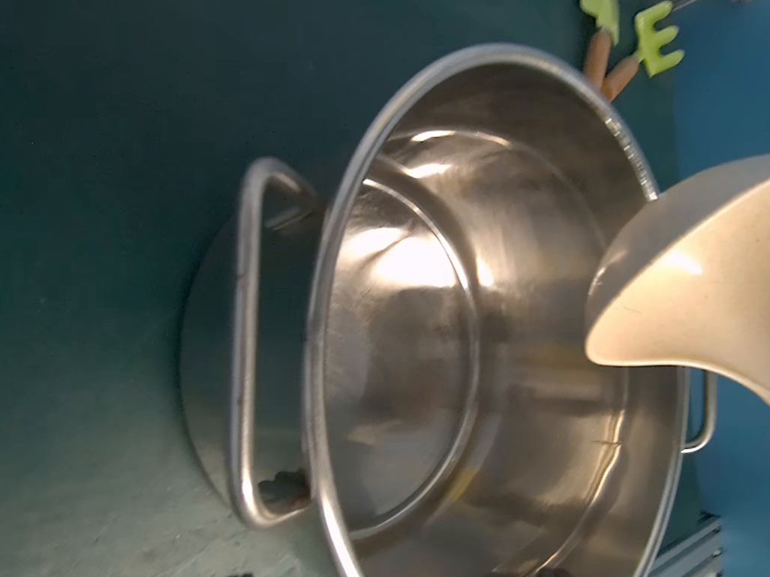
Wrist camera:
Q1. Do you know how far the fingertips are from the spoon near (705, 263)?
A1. I estimate 15 cm.

